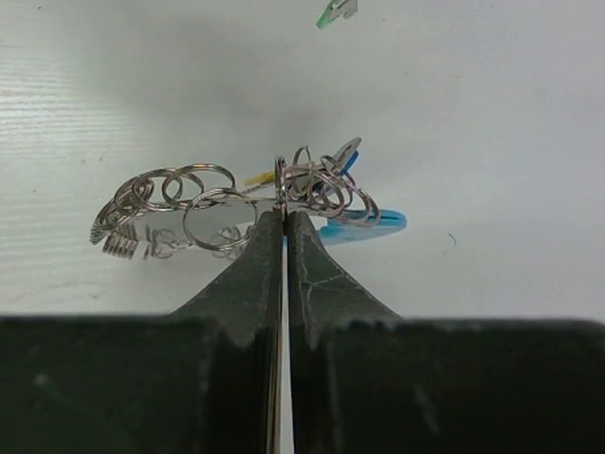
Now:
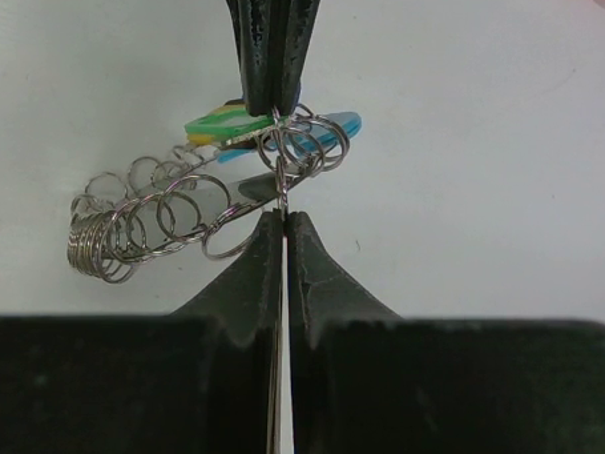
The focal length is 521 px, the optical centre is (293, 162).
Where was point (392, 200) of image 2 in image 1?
[477, 184]
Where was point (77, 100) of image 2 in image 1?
[146, 167]
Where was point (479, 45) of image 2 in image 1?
[528, 5]
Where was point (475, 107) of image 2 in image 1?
[543, 67]
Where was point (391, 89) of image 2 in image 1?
[442, 76]
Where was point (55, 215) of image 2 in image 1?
[150, 271]
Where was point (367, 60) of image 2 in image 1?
[408, 56]
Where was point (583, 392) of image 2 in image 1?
on the gripper
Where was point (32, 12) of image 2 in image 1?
[93, 104]
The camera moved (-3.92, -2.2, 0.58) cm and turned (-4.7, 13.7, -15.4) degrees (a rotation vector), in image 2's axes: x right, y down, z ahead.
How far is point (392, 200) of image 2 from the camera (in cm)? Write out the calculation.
Match in image 1: (477, 184)
Lens distortion: small
With the camera's turn undone = (477, 184) rotated by (4.7, -13.7, 15.4) degrees = (340, 171)
Shift in x = 340 - 392 = -52 px
Pixels from centre = 340 - 293 = 47 px
Depth = (focal length × move right - pixels from centre × move ahead) / shift = (521 × (-3.92) - 47 × 0.58) / (-52) = (-2042.32 - 27.26) / (-52) = -2069.58 / (-52) = 39.8 cm
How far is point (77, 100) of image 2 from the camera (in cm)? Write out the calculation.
Match in image 1: (146, 167)
Lens distortion: small
With the camera's turn undone = (146, 167) rotated by (4.7, -13.7, 15.4) degrees = (10, 61)
Shift in x = 10 - 77 = -67 px
Pixels from centre = 10 - 293 = -283 px
Depth = (focal length × move right - pixels from centre × move ahead) / shift = (521 × (-3.92) - (-283) × 0.58) / (-67) = (-2042.32 - (-164.14)) / (-67) = -1878.18 / (-67) = 28.0 cm
